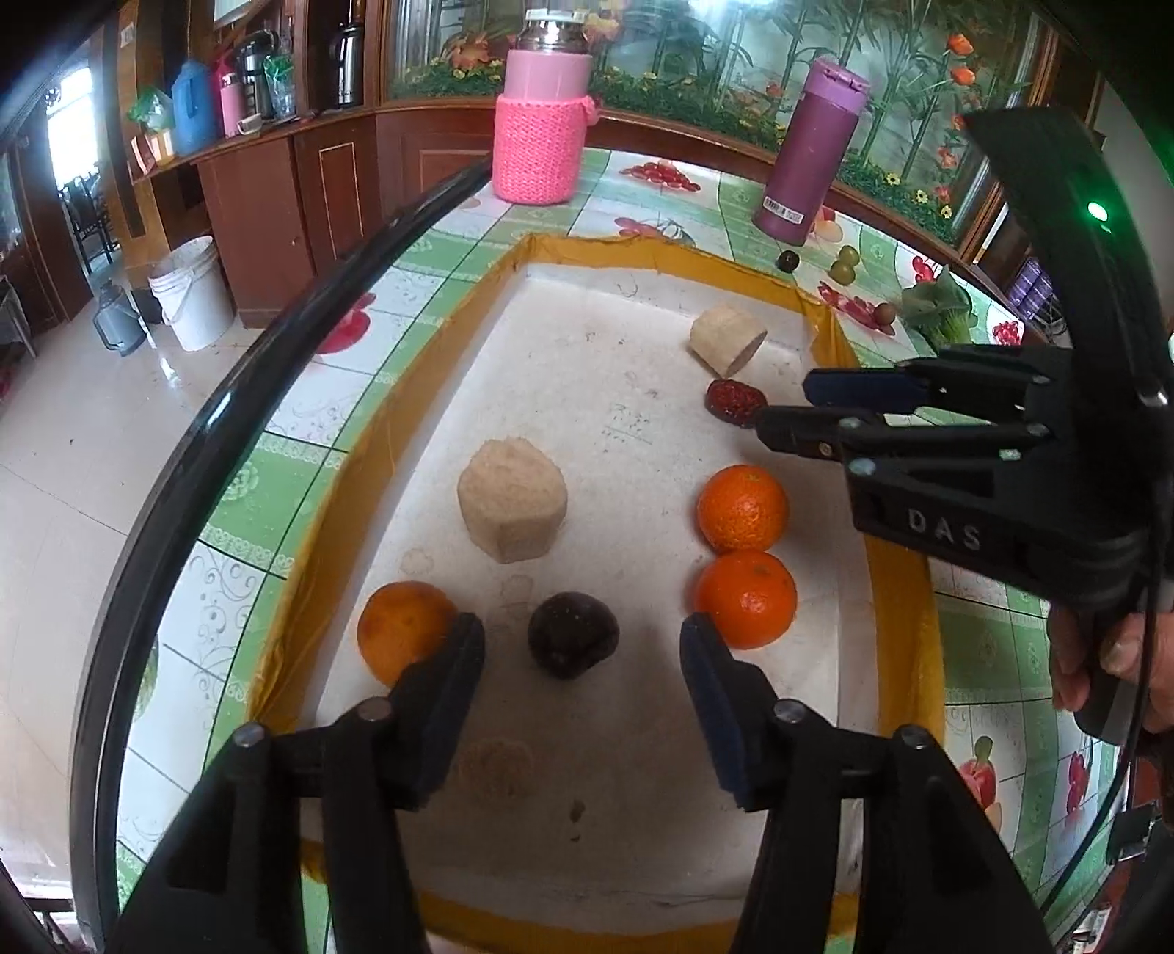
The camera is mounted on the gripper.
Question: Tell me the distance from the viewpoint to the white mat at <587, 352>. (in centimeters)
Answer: I'd estimate 21.8 cm.

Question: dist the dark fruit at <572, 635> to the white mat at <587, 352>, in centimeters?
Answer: approx 14.7 cm

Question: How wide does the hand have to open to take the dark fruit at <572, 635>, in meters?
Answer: 0.027 m

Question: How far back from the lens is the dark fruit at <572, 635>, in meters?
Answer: 0.125 m.

